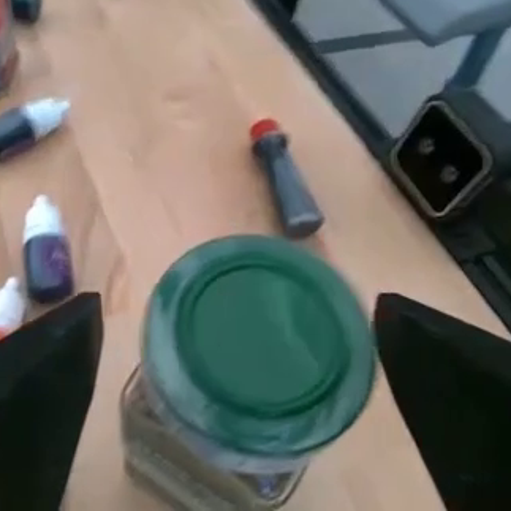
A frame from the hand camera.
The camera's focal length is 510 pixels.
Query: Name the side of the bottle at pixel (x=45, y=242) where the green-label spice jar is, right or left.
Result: Right
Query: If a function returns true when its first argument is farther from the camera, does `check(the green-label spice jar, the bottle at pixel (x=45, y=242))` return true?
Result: No
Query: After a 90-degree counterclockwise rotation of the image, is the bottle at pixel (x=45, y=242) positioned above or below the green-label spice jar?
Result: Below
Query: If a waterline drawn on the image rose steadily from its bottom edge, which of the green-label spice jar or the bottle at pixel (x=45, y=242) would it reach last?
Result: The bottle
